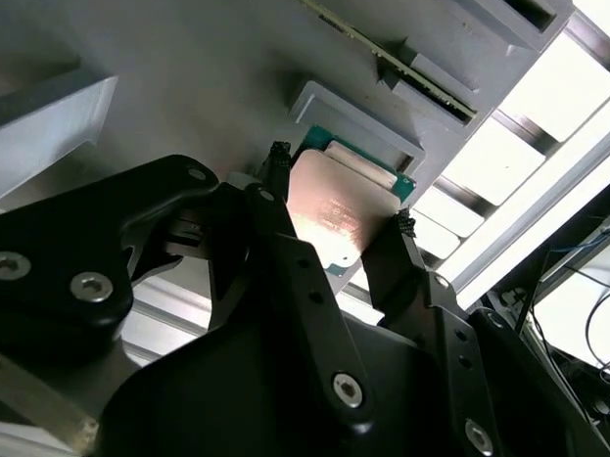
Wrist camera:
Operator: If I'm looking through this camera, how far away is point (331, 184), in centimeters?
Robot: About 14 cm.
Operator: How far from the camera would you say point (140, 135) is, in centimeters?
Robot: Its depth is about 17 cm.
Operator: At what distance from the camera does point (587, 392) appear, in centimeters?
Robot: It's 153 cm away.
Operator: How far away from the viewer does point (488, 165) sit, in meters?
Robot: The depth is 0.18 m.
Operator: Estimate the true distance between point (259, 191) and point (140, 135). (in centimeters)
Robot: I get 9 cm.
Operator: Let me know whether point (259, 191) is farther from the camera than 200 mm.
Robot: no
